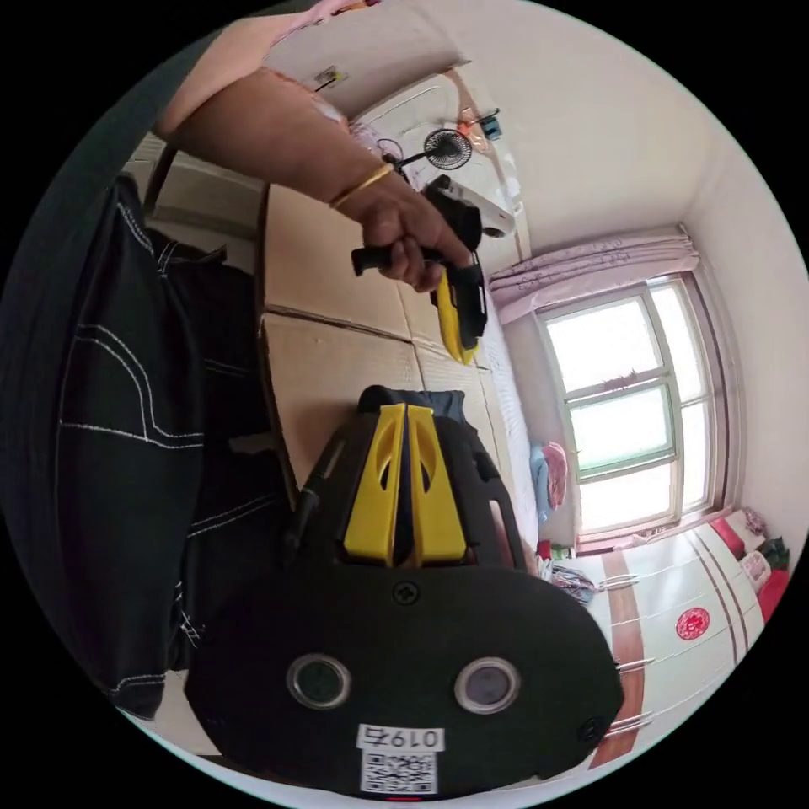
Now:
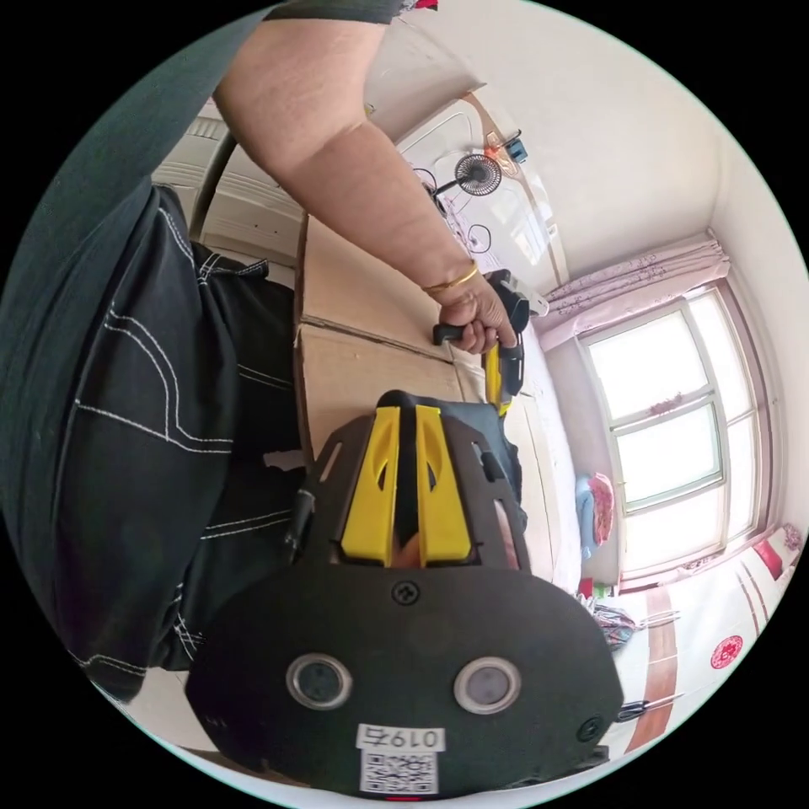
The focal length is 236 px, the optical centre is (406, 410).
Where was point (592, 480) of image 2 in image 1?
[546, 448]
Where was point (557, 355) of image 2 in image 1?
[514, 328]
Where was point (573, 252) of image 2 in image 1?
[537, 230]
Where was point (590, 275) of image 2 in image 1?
[552, 253]
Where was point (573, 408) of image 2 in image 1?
[528, 379]
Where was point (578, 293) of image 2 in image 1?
[539, 270]
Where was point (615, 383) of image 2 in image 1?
[570, 357]
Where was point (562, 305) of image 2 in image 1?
[522, 280]
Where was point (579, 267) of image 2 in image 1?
[542, 245]
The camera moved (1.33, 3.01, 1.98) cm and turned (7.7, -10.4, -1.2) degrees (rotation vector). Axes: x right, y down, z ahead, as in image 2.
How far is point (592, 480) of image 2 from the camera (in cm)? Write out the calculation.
Same point in image 1: (546, 448)
Lens distortion: too large to triangulate
Estimated depth ~ 214.3 cm
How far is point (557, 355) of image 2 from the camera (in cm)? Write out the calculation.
Same point in image 1: (514, 328)
Lens distortion: too large to triangulate
Estimated depth ~ 284.7 cm
